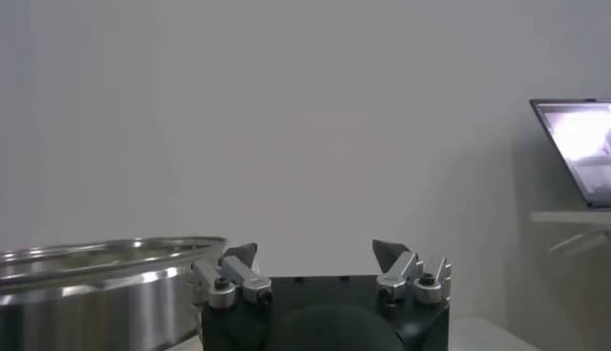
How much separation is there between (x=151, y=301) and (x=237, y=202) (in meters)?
0.430

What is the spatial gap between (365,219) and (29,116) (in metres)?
0.749

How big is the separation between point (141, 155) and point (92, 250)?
0.272 meters

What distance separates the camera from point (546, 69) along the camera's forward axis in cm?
71.6

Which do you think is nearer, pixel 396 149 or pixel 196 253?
pixel 196 253

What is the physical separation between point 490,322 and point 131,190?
78.8 cm

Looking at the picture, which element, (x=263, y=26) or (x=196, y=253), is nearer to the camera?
(x=196, y=253)

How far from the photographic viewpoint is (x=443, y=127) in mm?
698

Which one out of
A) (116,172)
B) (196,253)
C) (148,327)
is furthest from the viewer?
(116,172)

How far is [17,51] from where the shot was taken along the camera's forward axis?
2.184 feet

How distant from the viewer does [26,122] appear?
0.660m

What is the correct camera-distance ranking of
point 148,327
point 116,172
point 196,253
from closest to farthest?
point 148,327
point 196,253
point 116,172

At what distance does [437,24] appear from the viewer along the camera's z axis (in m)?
0.710

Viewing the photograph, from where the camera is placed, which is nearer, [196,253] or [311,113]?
[196,253]

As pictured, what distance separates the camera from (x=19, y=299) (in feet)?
0.654

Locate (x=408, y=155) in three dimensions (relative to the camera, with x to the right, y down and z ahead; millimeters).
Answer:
(220, -56, 691)

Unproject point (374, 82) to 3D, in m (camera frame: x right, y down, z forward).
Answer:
(0.148, -0.219, 0.697)

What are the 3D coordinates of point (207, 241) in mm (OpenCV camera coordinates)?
(-136, 82, 426)

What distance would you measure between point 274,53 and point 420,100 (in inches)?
13.39

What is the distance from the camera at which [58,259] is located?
0.421 metres

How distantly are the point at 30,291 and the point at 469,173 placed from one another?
73.4 centimetres

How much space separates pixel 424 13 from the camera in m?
0.710

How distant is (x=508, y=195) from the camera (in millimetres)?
692
